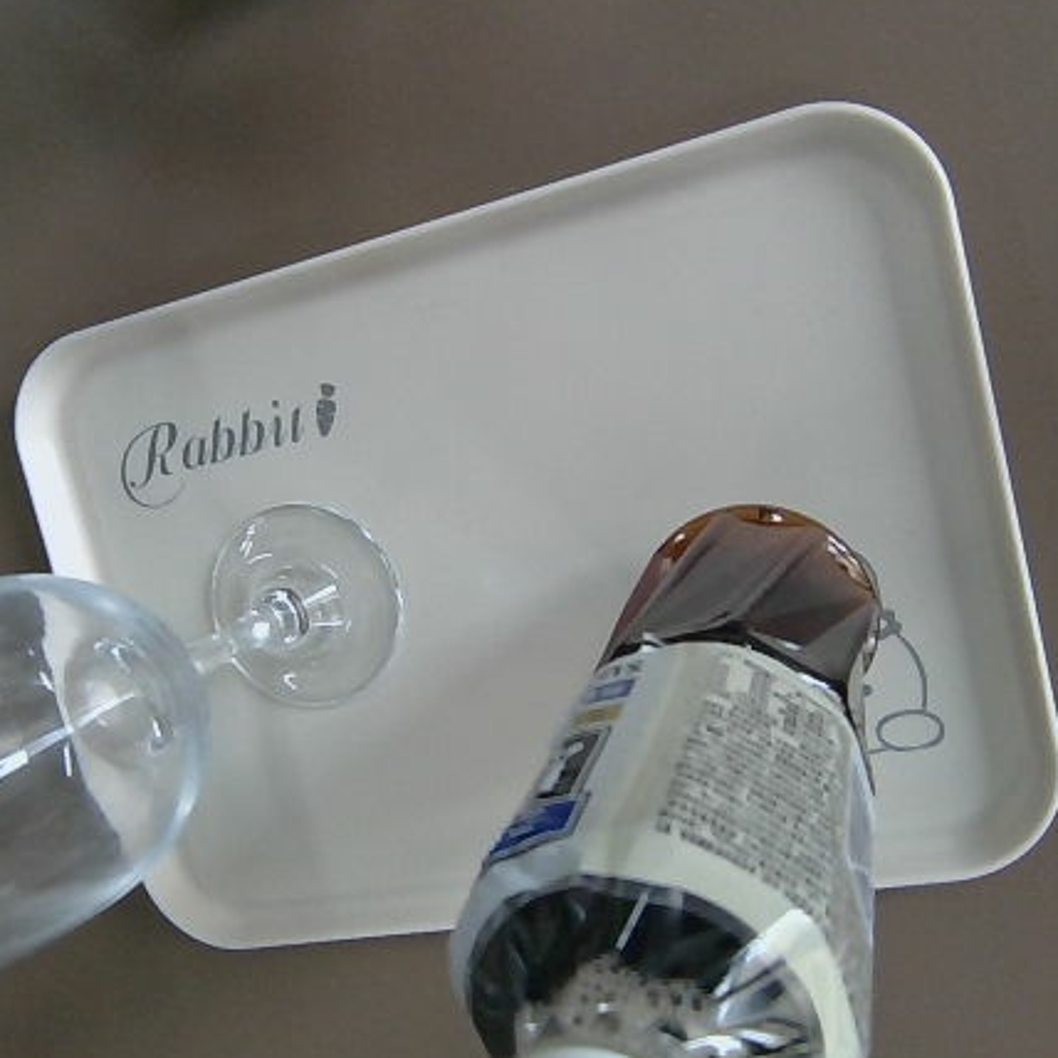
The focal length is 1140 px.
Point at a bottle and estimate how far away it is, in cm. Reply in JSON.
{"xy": [663, 940], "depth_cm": 14.7}
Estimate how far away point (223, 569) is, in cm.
39.3
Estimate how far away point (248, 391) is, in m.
0.379
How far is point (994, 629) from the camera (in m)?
0.325
